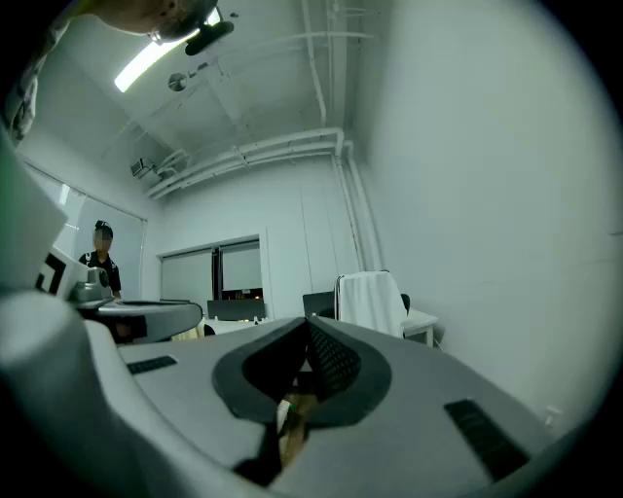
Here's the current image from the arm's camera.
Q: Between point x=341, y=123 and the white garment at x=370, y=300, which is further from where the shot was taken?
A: Point x=341, y=123
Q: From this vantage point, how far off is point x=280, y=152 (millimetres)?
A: About 1731 mm
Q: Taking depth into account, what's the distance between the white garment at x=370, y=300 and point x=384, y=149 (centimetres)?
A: About 156.8 cm
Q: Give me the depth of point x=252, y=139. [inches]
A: About 80.7 in
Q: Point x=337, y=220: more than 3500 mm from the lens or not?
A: No
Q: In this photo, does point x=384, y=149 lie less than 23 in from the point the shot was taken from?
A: No
